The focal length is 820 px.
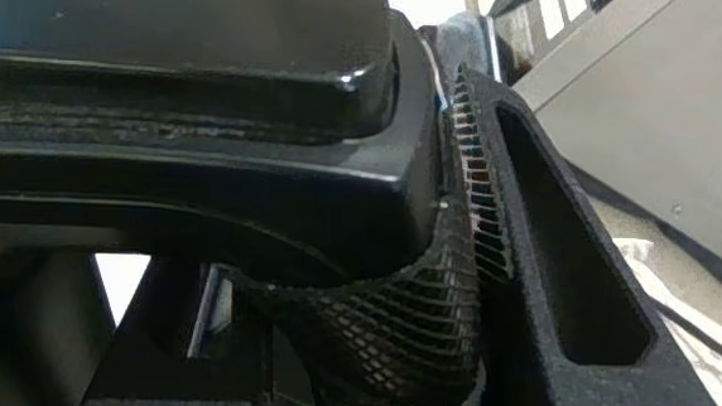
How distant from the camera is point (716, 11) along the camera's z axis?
1.698 ft

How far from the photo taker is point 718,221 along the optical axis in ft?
2.205

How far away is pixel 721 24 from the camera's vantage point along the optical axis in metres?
0.524

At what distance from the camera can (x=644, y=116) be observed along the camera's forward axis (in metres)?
0.587

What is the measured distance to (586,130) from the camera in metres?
0.599

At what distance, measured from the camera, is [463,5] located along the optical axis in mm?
737

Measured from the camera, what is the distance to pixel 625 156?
617 mm
